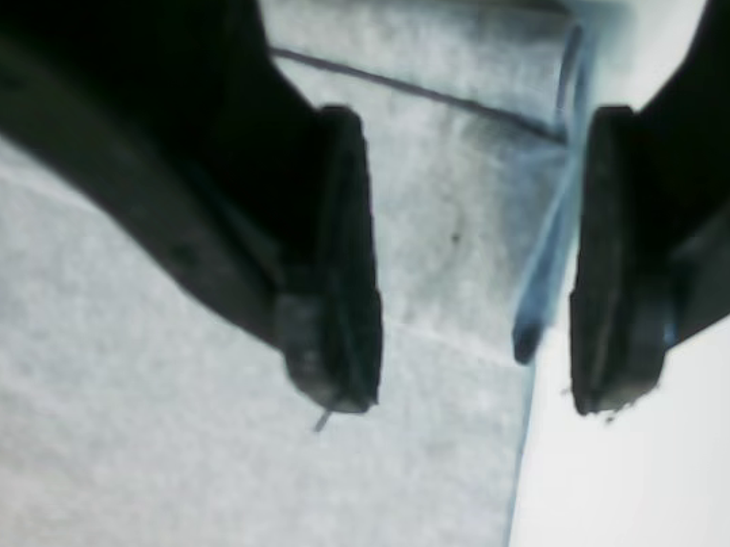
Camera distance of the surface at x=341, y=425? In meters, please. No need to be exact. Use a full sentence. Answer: The range from the camera to the surface at x=341, y=425 is 0.24 m.
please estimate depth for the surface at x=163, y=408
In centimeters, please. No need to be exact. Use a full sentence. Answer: The depth of the surface at x=163, y=408 is 28 cm.
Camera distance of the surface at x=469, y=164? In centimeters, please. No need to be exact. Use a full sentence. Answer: Relative to the camera, the surface at x=469, y=164 sits at a depth of 18 cm.
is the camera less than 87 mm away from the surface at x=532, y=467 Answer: No.
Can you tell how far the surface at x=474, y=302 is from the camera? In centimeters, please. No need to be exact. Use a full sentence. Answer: The surface at x=474, y=302 has a depth from the camera of 19 cm.
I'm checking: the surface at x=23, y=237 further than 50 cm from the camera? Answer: No.
